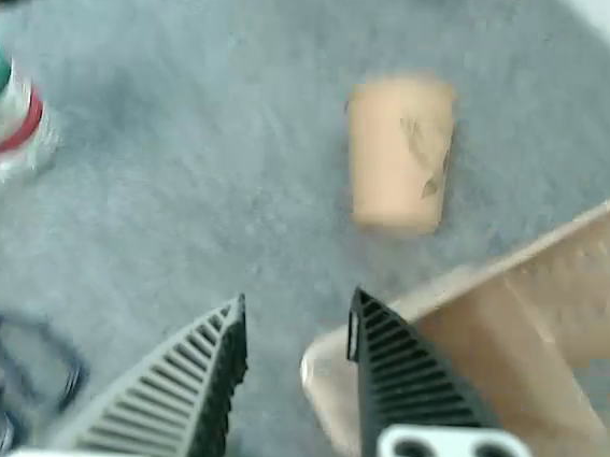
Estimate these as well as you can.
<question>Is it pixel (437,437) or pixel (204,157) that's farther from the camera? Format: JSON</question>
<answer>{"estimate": "pixel (204,157)"}</answer>
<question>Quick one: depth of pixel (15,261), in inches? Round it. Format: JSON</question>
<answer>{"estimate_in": 11}</answer>
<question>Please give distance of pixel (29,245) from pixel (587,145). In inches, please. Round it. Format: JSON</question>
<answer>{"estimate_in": 15}</answer>
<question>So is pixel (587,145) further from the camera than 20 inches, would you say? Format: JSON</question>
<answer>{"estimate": false}</answer>
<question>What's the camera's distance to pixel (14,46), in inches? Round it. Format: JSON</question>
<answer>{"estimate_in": 12}</answer>
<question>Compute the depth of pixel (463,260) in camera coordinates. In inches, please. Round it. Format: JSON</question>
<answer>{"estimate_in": 13}</answer>
